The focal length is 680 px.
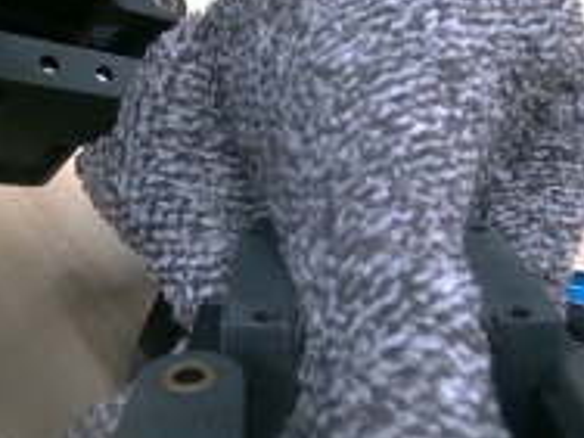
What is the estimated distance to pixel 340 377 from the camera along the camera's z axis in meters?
0.068

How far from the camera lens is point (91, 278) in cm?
17.0

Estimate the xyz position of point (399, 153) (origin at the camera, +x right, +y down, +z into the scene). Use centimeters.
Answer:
(1.2, -0.7, 7.4)

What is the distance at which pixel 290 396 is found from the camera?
0.235 ft

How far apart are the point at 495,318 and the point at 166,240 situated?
0.043 m

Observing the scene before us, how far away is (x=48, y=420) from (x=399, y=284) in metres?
0.108

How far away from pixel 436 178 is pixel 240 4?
0.112ft

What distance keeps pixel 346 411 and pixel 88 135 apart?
3.41 inches

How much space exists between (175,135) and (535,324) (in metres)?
0.051

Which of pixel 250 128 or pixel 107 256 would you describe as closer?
pixel 250 128

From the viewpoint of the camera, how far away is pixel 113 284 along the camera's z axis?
6.60 inches

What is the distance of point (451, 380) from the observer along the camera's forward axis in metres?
0.064

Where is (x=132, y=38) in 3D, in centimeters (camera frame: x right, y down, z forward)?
(-3.3, -3.7, 14.0)

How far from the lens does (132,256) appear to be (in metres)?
0.173

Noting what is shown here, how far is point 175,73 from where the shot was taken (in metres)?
0.090

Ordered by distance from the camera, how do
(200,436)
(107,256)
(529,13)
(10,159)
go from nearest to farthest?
(200,436)
(529,13)
(10,159)
(107,256)

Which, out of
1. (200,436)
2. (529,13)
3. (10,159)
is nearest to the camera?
(200,436)

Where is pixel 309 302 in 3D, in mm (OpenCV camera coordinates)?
(2, 9, 75)

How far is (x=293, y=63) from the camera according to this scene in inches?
3.21

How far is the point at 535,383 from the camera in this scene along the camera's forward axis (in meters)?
0.071

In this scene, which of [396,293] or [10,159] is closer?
[396,293]

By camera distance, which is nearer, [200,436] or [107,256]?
[200,436]

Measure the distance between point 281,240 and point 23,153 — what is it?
0.265ft
